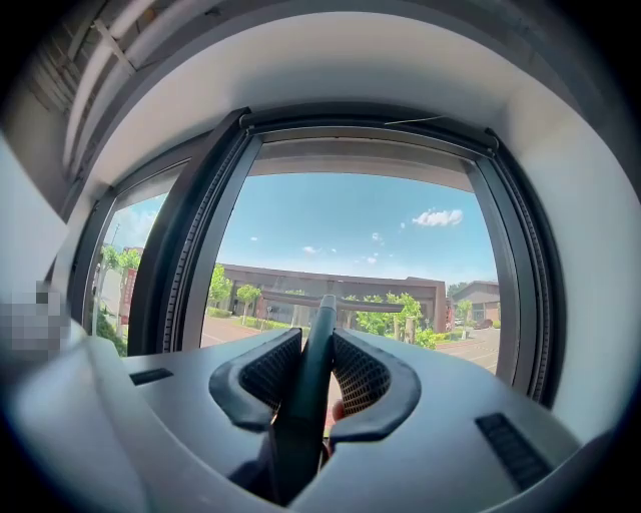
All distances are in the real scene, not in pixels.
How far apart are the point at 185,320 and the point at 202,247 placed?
6.11 inches

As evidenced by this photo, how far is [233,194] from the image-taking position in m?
0.36

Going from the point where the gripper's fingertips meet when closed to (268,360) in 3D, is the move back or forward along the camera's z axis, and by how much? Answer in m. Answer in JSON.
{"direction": "back", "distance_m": 0.041}

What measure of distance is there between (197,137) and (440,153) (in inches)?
37.13

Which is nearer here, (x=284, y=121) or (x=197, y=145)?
(x=284, y=121)

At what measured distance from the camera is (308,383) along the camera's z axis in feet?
0.23

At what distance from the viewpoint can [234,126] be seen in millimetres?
350

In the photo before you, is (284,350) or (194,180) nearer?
(284,350)

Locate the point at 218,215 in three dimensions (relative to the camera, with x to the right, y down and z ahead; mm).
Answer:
(-234, -90, 318)

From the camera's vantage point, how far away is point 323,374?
78 millimetres

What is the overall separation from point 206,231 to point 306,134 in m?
0.39

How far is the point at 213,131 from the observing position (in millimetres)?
342

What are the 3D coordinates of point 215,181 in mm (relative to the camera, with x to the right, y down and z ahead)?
(-243, -172, 304)

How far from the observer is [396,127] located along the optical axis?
0.30m

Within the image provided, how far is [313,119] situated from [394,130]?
215 mm

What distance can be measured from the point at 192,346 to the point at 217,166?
0.42 m

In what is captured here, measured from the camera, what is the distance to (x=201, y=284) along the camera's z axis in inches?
10.93

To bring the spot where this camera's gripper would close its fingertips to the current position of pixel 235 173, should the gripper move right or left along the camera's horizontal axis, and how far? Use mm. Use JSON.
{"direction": "left", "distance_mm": 214}

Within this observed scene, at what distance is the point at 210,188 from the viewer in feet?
0.97

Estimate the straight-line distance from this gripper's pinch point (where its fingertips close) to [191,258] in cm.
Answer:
29.7

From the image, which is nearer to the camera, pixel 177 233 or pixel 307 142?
pixel 177 233

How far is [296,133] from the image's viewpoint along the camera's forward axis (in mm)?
376

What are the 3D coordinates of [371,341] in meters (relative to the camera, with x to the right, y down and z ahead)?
(0.032, 0.052, 0.080)

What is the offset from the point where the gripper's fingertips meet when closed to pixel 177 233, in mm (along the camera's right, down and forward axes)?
(-286, -94, 143)

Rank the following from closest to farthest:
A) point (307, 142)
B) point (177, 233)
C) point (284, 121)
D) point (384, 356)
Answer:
point (384, 356) → point (177, 233) → point (284, 121) → point (307, 142)

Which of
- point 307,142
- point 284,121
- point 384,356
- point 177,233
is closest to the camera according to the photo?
point 384,356

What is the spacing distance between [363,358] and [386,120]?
49.0 cm
